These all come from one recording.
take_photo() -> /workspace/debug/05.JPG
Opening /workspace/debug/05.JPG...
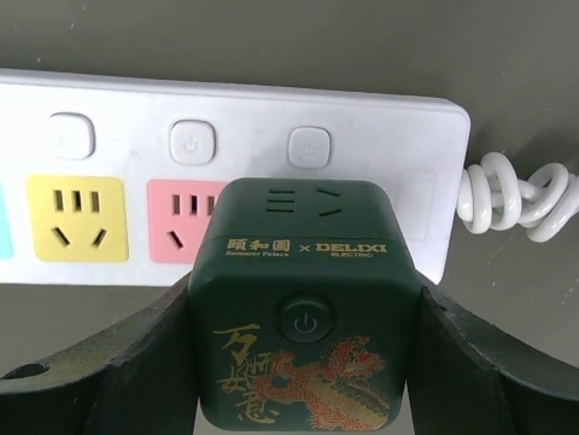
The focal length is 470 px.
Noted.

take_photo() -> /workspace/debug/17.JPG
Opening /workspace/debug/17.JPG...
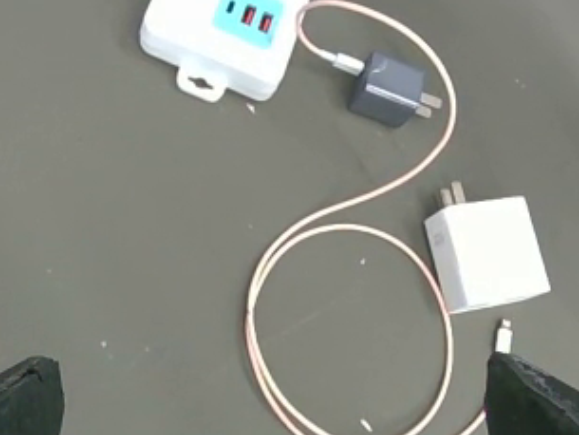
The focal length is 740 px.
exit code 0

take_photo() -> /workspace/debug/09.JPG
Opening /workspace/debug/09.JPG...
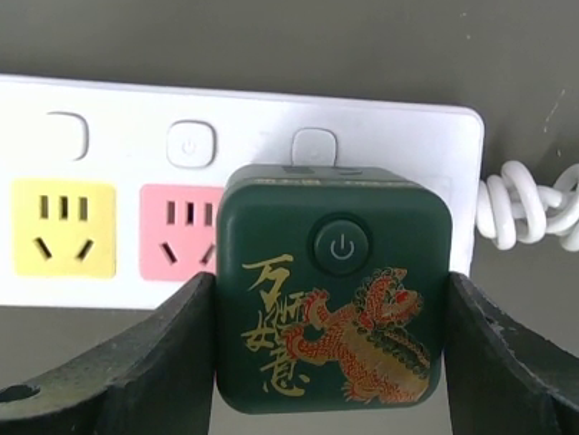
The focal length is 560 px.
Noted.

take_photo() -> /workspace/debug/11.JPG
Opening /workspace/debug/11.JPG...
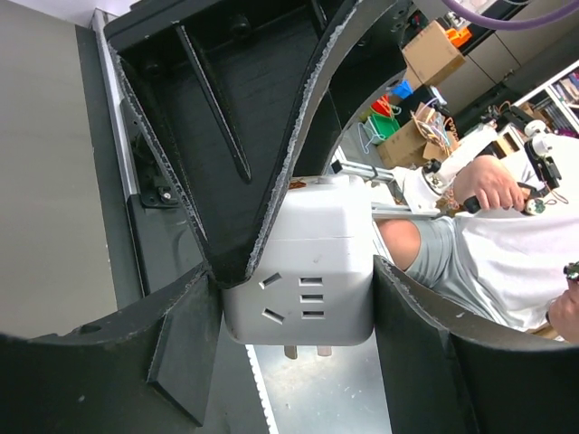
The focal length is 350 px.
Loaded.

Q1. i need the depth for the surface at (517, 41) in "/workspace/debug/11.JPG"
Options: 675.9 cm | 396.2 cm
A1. 396.2 cm

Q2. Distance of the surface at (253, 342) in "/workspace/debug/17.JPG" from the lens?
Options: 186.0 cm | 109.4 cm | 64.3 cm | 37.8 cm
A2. 37.8 cm

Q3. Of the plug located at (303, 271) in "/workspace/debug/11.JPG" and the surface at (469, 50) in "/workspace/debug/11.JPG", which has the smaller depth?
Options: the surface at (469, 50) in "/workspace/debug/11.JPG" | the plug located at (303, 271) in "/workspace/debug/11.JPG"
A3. the plug located at (303, 271) in "/workspace/debug/11.JPG"

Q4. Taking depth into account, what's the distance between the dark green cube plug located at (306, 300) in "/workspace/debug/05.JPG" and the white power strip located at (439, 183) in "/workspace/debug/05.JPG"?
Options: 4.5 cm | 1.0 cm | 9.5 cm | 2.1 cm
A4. 9.5 cm

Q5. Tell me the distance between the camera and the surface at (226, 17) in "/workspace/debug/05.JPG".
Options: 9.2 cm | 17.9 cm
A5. 17.9 cm

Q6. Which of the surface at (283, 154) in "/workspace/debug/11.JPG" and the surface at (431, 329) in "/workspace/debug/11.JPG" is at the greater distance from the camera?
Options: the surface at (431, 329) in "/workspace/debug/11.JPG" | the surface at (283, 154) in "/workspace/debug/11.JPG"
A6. the surface at (283, 154) in "/workspace/debug/11.JPG"

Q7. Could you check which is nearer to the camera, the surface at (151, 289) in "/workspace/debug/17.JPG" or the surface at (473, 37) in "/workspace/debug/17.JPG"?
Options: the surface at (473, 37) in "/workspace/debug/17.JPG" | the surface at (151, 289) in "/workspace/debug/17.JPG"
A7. the surface at (151, 289) in "/workspace/debug/17.JPG"

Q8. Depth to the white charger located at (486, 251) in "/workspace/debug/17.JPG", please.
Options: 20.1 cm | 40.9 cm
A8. 40.9 cm

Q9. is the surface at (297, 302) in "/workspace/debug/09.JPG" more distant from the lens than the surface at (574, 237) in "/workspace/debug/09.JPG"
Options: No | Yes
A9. No

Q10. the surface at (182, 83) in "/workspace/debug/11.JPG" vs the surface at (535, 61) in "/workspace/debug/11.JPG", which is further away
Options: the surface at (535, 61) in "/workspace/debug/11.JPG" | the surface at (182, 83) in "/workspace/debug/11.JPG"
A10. the surface at (535, 61) in "/workspace/debug/11.JPG"

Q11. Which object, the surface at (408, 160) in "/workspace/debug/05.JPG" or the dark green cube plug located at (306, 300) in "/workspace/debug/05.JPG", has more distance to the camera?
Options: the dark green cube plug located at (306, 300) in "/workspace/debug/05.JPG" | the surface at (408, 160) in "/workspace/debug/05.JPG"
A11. the surface at (408, 160) in "/workspace/debug/05.JPG"

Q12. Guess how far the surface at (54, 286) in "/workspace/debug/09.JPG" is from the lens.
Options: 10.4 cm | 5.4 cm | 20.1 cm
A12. 20.1 cm

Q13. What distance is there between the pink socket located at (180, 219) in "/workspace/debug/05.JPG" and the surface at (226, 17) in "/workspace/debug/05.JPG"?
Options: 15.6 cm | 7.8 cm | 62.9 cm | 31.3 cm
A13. 7.8 cm

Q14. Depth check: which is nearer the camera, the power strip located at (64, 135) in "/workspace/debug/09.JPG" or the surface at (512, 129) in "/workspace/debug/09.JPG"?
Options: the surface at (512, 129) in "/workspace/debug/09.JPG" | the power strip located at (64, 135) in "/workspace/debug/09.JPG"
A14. the power strip located at (64, 135) in "/workspace/debug/09.JPG"

